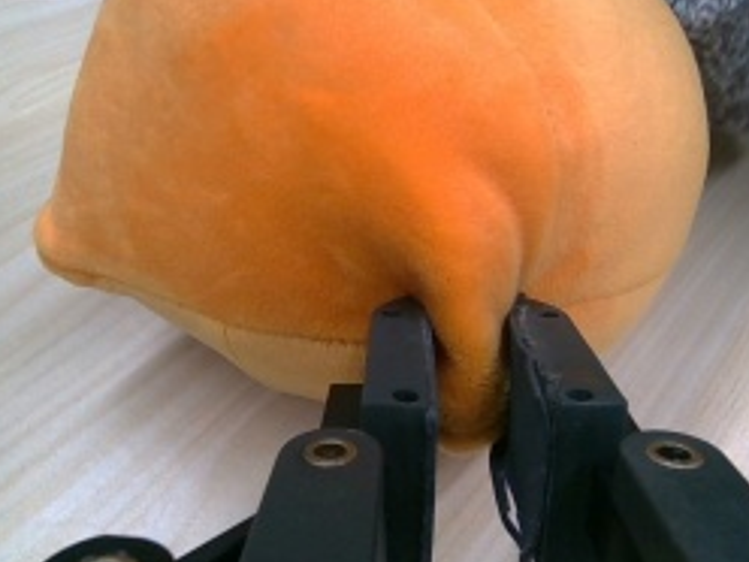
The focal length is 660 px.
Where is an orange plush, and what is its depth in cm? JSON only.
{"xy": [369, 131], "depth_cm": 8.3}
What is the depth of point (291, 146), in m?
0.09
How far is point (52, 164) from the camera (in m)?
0.22
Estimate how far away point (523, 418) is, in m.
0.08
